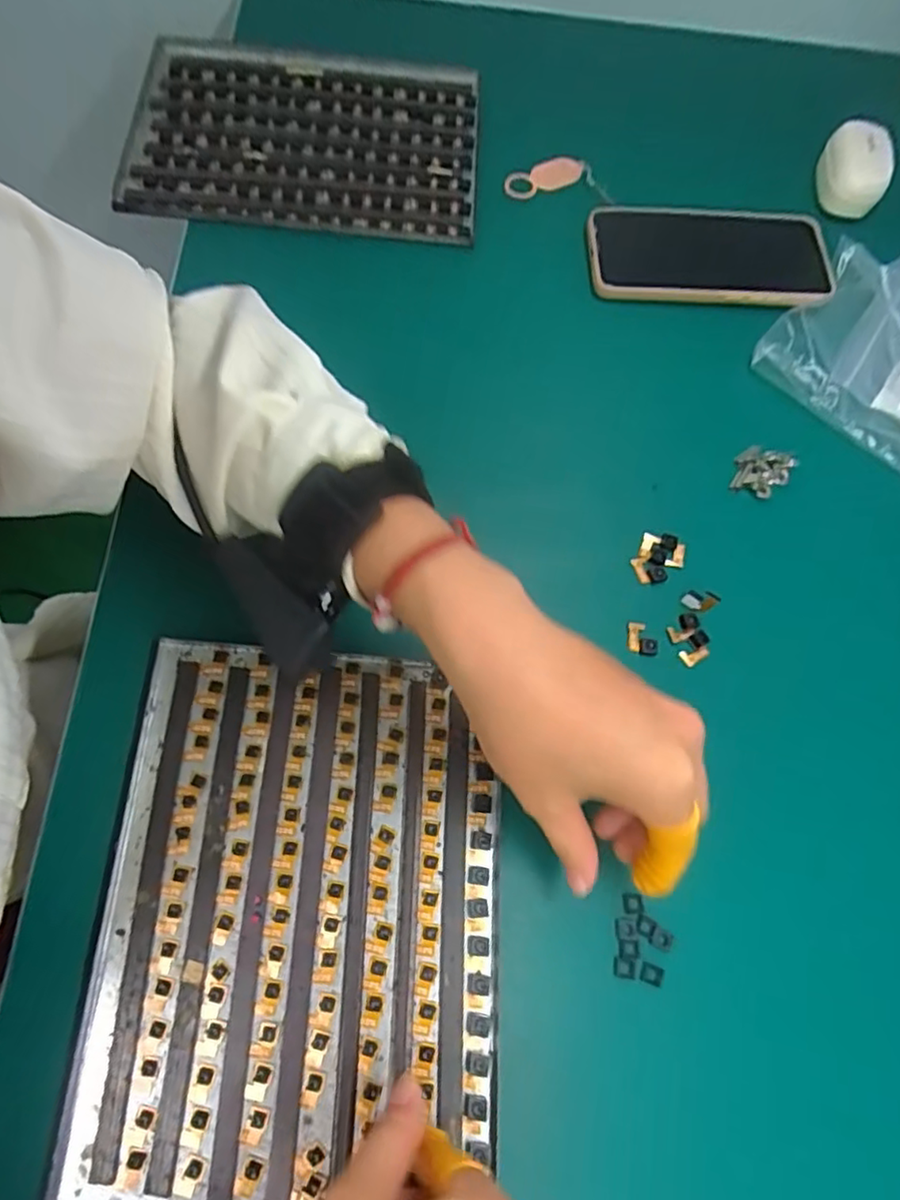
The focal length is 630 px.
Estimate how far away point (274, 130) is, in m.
0.454
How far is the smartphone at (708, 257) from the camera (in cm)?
43.7
